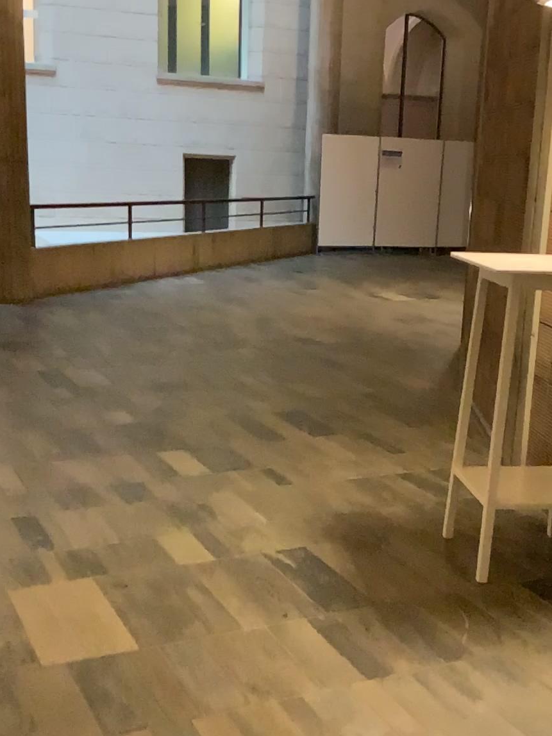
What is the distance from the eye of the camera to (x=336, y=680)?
3010 millimetres

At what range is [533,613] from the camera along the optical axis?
3.50 meters

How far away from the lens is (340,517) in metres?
4.40

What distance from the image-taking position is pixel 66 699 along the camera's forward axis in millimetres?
2852

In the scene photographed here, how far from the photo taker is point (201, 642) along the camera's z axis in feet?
10.6

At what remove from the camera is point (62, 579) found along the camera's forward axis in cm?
369

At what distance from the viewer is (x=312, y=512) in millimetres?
4457
